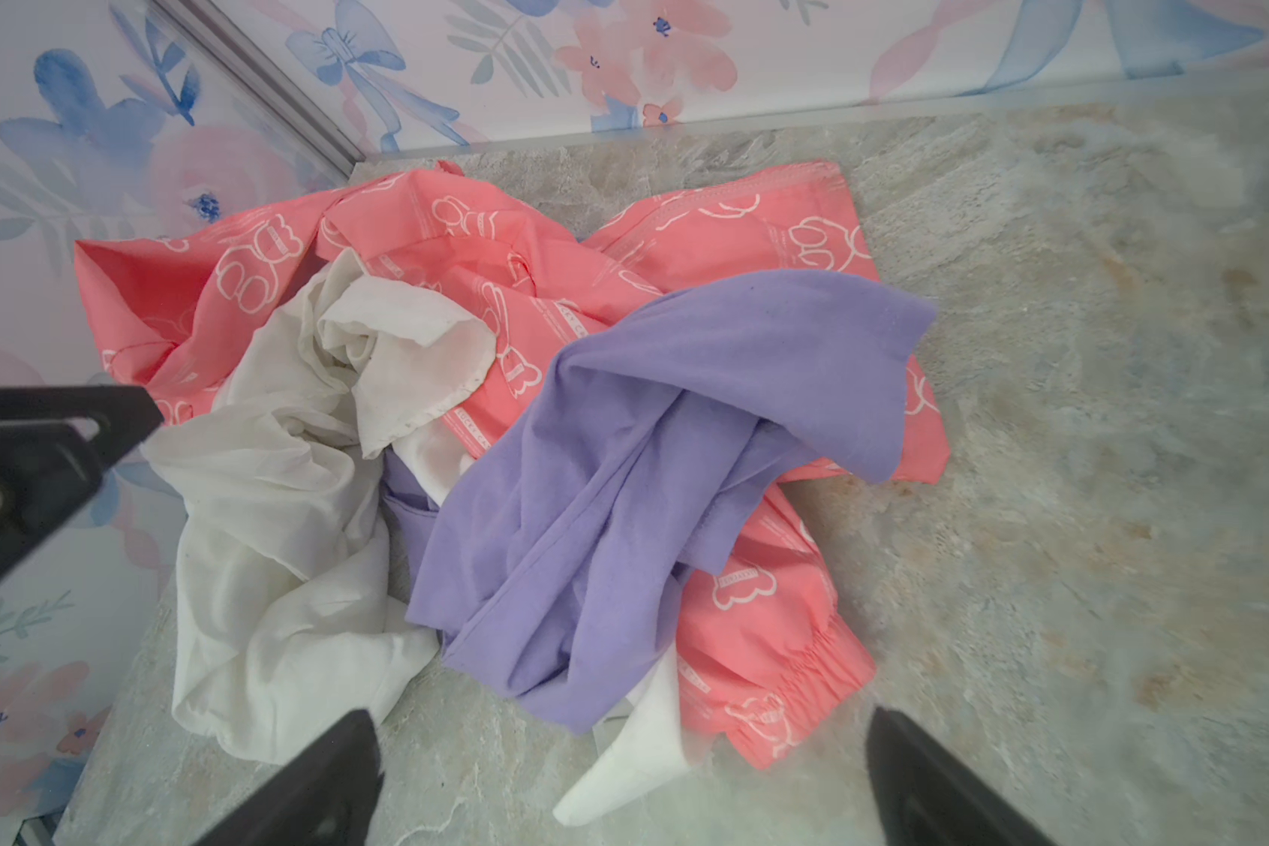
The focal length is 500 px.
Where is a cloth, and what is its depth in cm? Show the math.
Location: (643, 484)
Edge pixels: (572, 343), (736, 539)
Span in the image = √((736 - 572)² + (539 - 343)²) = 256 px
Physical span ≈ 10.7 cm
Distance from the camera = focal length · physical span / span in the image = 500 · 10.7 / 256 = 20.9 cm
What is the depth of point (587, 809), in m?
0.25
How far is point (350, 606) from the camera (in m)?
0.34
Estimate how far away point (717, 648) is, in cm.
24.7
